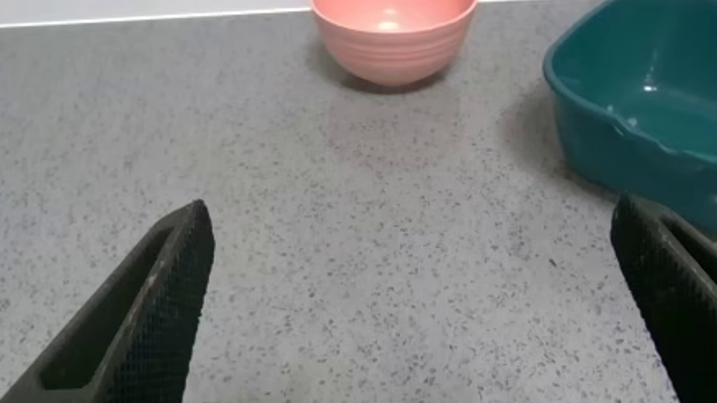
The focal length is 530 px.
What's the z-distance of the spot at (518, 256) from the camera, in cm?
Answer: 33.5
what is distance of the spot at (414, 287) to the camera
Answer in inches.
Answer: 12.6
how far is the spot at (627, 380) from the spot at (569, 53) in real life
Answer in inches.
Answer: 9.2
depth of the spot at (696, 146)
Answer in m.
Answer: 0.412
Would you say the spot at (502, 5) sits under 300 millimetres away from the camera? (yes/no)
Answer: No
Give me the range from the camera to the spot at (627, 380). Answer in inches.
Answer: 10.5
